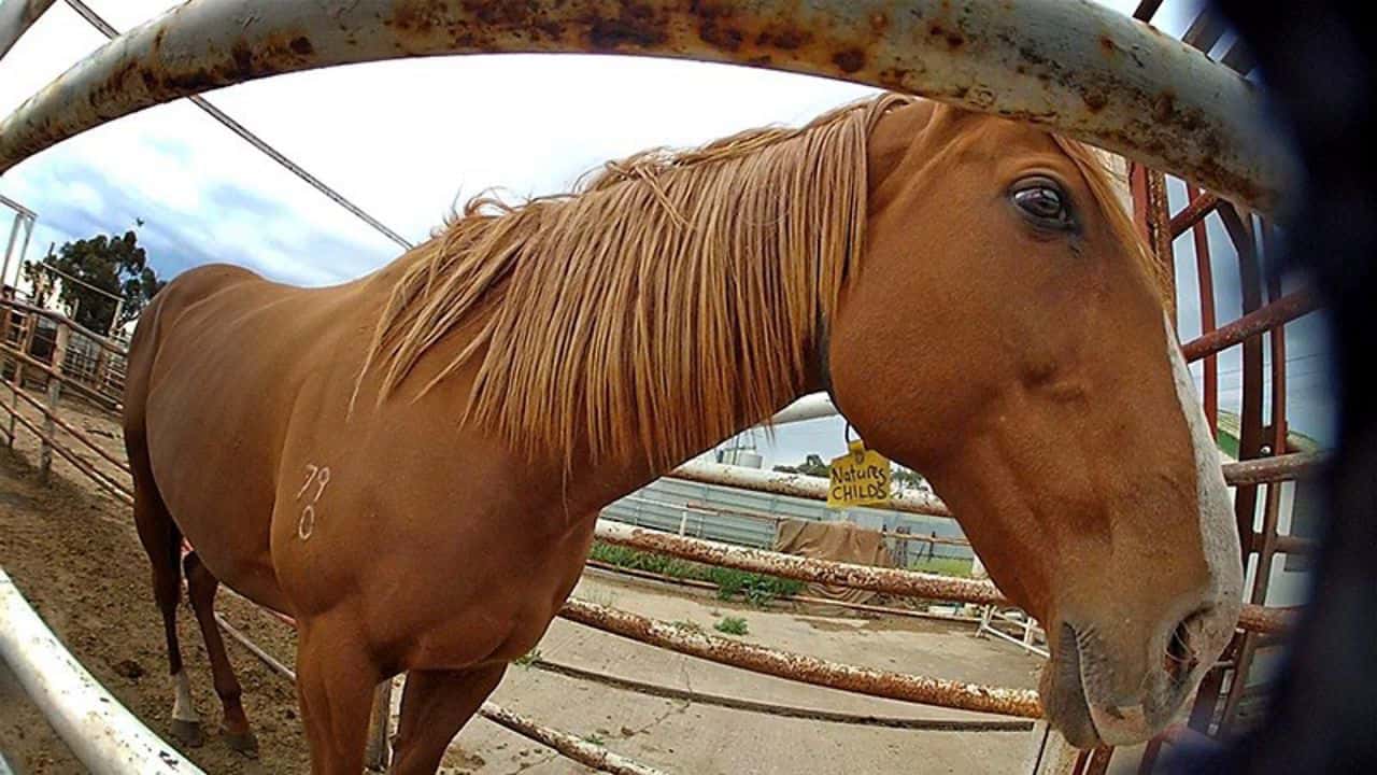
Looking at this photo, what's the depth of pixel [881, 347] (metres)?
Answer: 0.93 m.
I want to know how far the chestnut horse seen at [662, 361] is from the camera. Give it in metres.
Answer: 1.06 m.
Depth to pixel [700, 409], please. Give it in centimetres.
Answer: 106 cm.
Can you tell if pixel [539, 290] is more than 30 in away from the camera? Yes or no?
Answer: Yes.
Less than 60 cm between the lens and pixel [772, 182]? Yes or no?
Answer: No.
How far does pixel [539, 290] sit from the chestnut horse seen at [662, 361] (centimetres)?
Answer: 21 cm.
